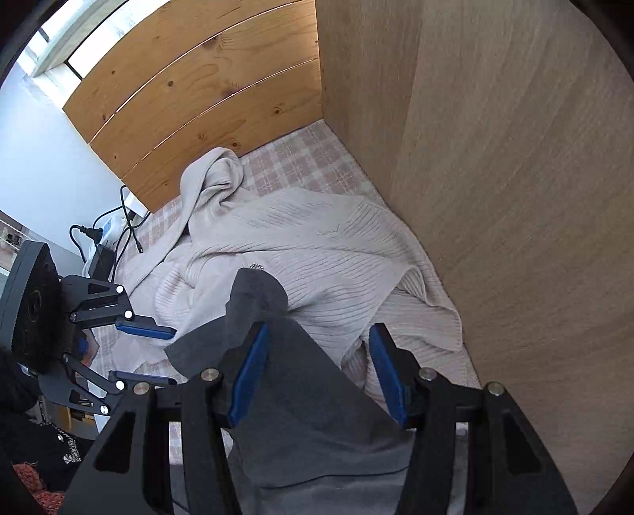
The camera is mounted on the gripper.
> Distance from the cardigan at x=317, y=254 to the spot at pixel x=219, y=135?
About 224 mm
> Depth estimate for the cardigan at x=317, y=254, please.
About 190 mm
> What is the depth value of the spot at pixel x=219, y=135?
About 271 mm
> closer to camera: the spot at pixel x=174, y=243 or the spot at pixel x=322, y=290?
The spot at pixel x=322, y=290
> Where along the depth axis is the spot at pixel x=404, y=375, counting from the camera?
About 74 mm
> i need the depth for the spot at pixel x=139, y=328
About 160 mm
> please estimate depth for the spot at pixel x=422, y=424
About 53 mm
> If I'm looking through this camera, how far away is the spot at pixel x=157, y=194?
About 309 mm
